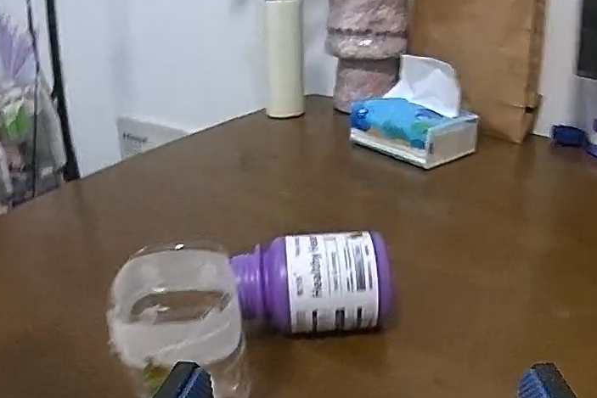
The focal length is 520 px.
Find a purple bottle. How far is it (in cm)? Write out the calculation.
Location: (300, 283)
Edge pixels: (309, 234), (314, 332)
Apparent size = √((314 − 309)² + (332 − 234)²) = 98 px
True size ≈ 6.2 cm
Distance from the camera = focal length × true size ÷ apparent size = 520 × 6.2 ÷ 98 = 32.9 cm
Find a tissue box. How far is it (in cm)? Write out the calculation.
Location: (404, 129)
Edge pixels: (351, 119), (475, 147)
Apparent size = √((475 − 351)² + (147 − 119)²) = 127 px
True size ≈ 16.3 cm
Distance from the camera = focal length × true size ÷ apparent size = 520 × 16.3 ÷ 127 = 66.7 cm
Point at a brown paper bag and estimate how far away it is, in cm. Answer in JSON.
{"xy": [480, 11], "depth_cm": 69.1}
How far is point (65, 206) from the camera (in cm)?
51.3
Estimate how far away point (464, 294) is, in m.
0.391
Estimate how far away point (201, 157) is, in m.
0.643
